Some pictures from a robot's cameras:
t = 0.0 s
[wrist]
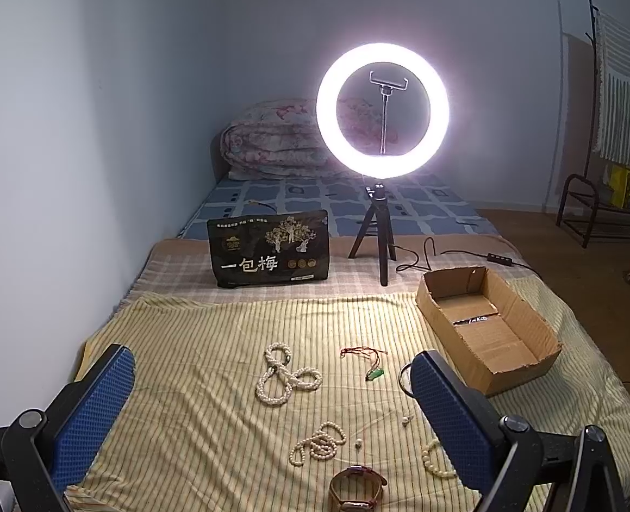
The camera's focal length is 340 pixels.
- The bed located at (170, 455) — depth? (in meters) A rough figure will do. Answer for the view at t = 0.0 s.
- Roughly 0.3m
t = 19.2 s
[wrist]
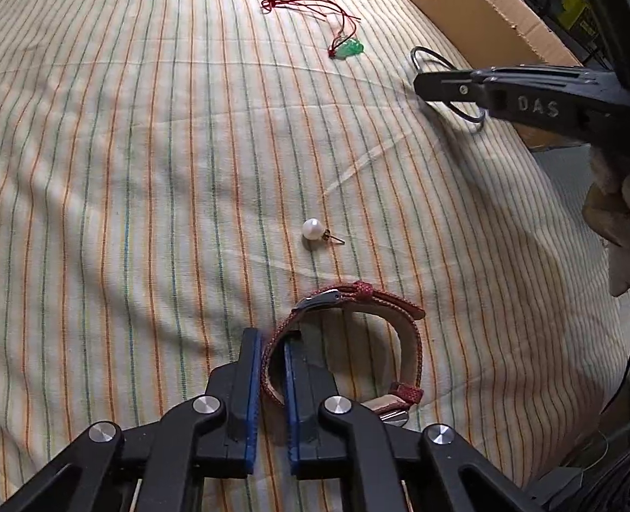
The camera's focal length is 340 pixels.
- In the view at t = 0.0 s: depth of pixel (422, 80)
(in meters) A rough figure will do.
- Roughly 0.5m
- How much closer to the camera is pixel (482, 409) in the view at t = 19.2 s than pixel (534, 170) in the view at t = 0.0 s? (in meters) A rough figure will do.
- 1.8m
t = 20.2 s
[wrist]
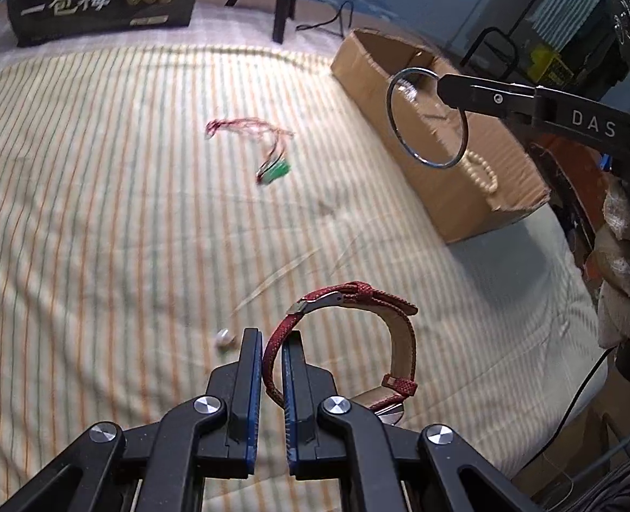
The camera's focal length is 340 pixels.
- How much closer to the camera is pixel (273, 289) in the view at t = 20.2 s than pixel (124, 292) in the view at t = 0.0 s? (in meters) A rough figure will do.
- 0.4m
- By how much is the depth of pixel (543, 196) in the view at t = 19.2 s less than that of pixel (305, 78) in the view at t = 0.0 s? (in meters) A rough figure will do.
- 1.5m
